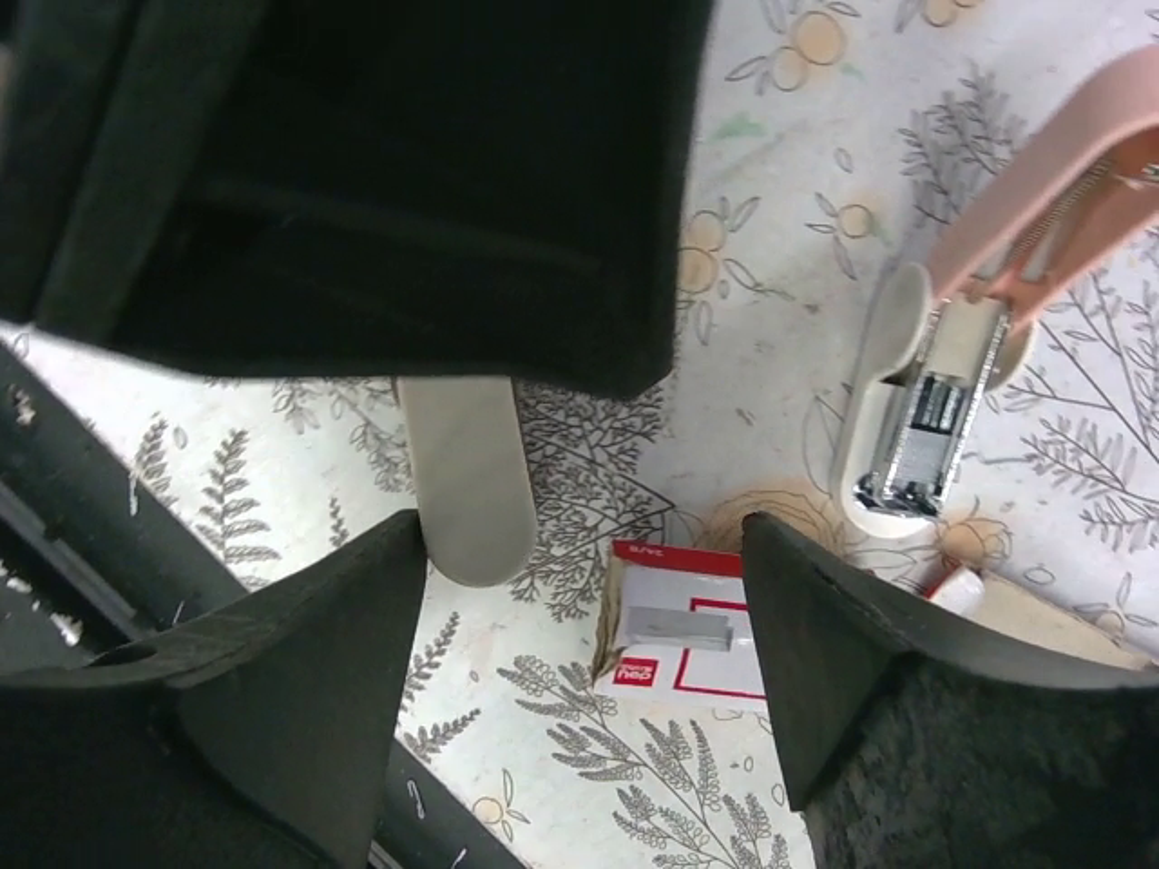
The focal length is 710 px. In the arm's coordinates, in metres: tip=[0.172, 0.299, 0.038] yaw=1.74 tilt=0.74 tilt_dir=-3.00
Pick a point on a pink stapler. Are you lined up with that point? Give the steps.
Pink stapler: at (951, 321)
Going straight down, the gripper lands at: (581, 497)
Error right in the image ≈ 0.083 m
Error up in the image ≈ 0.044 m
Image right, in the arm's axes = (cos(yaw), sin(yaw)) = (cos(1.74), sin(1.74)) = (-0.168, 0.986)
Image up, in the arm's axes = (-sin(yaw), cos(yaw)) = (-0.986, -0.168)
Move = error right × image right + error up × image up = 0.083 × (-0.168, 0.986) + 0.044 × (-0.986, -0.168) = (-0.057, 0.074) m
New position = tip + move = (0.172, 0.299) + (-0.057, 0.074) = (0.115, 0.373) m
Length of the move = √((-0.057)² + 0.074²) = 0.093 m
Lined up (within 0.02 m)? 0.093 ≥ 0.02, so no
